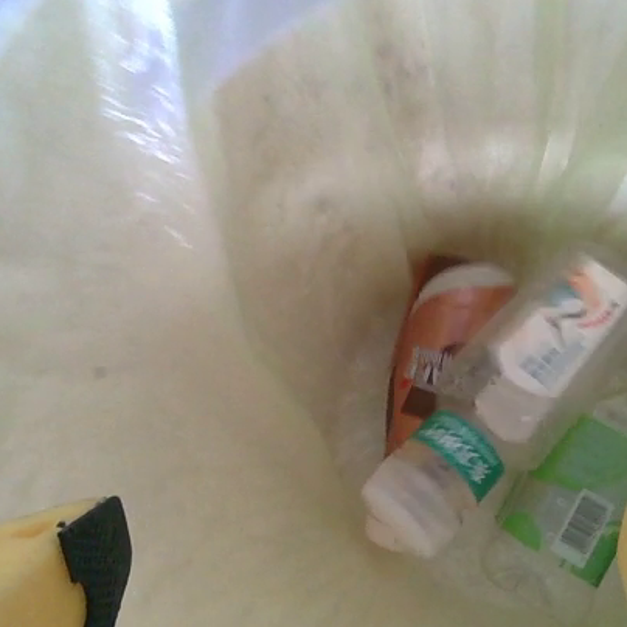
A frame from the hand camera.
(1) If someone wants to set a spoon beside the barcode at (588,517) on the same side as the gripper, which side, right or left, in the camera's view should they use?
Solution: left
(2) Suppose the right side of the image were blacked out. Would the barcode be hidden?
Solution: yes
